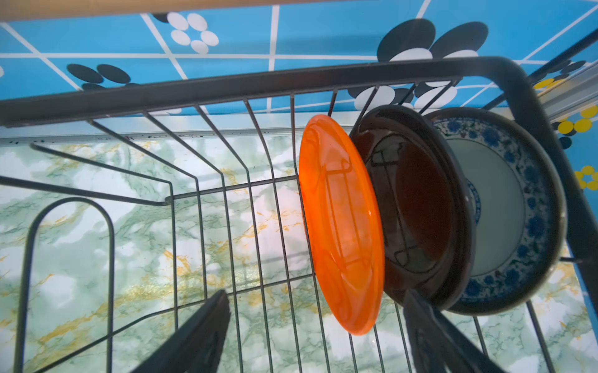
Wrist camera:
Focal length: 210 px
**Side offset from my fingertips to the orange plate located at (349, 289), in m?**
right: 0.027 m

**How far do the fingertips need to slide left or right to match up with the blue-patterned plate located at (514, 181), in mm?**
right: 131 mm

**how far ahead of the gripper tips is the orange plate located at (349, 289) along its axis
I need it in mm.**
40 mm

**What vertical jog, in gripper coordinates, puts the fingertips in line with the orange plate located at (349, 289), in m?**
down: 0.043 m

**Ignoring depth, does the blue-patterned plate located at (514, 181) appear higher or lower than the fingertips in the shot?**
higher

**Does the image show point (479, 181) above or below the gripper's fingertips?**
above

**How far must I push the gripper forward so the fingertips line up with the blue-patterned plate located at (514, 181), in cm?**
6.0 cm

